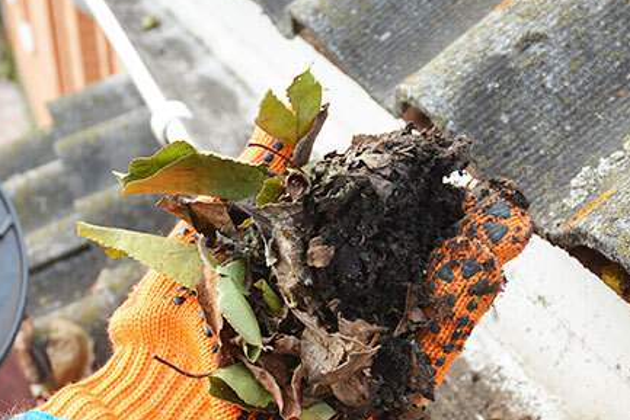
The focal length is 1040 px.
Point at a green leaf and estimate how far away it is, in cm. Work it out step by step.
Pixel: (192, 175)
Opposite edges: (118, 173), (265, 178)
Apparent span = √((265 − 118)² + (178 − 173)²) = 147 px
Physical span ≈ 6.0 cm
Distance from the camera = focal length × physical span ÷ apparent span = 1040 × 6.0 ÷ 147 = 42.4 cm
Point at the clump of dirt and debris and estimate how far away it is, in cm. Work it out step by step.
Pixel: (312, 260)
Opposite edges: (185, 143), (434, 387)
Apparent span = √((434 − 185)² + (387 − 143)²) = 349 px
Physical span ≈ 14.1 cm
Distance from the camera = focal length × physical span ÷ apparent span = 1040 × 14.1 ÷ 349 = 42.0 cm
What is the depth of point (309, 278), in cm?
40.2
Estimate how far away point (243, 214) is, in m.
0.442
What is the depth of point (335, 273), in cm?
40.3
